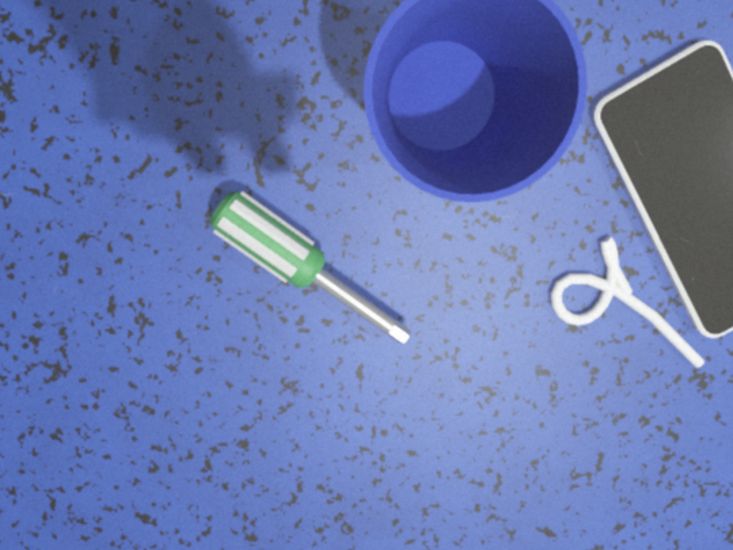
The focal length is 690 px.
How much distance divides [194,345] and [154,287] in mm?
38

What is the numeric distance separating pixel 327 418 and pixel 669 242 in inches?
7.98

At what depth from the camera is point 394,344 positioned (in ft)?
1.23

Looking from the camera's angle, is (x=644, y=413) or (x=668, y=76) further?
(x=644, y=413)

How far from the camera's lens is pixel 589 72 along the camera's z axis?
34.8 cm

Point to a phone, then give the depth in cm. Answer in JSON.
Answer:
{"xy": [701, 185], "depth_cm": 35.4}

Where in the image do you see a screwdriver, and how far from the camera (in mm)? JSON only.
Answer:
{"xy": [291, 255], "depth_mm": 339}

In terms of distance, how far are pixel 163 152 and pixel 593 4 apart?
0.22 m

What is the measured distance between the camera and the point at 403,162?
0.27 meters

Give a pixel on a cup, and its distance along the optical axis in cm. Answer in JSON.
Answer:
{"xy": [475, 87], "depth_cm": 34.3}

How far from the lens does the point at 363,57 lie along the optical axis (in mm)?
341

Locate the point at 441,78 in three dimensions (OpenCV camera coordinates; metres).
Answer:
(0.037, -0.097, 0.341)

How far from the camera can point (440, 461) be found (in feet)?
1.29

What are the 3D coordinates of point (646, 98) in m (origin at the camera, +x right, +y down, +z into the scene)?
(0.137, -0.087, 0.343)

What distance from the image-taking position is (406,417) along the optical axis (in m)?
0.39

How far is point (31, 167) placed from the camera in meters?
0.35

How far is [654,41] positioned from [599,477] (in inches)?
9.30

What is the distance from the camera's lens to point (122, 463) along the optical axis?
38.5 cm
